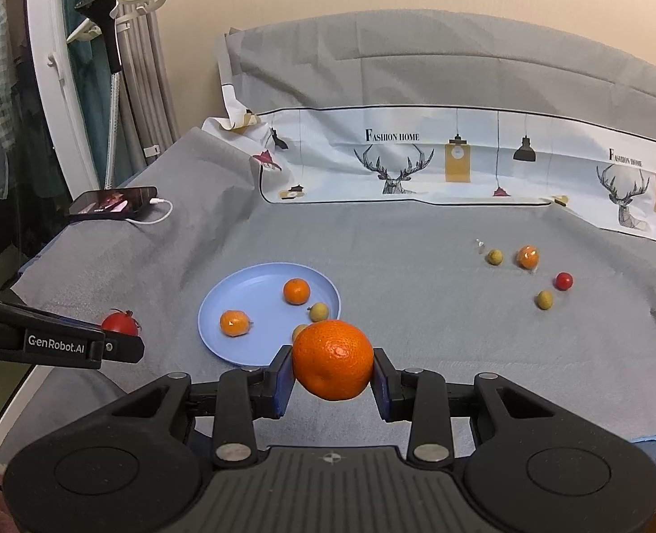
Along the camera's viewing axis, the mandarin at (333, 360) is twelve centimetres out.
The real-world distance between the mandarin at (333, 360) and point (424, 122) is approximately seventy-two centimetres.
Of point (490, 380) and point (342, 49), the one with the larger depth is point (342, 49).
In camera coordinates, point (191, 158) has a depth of fifty-seven centimetres.
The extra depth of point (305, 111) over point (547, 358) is thirty-nine centimetres.
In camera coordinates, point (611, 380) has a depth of thirty-one centimetres.
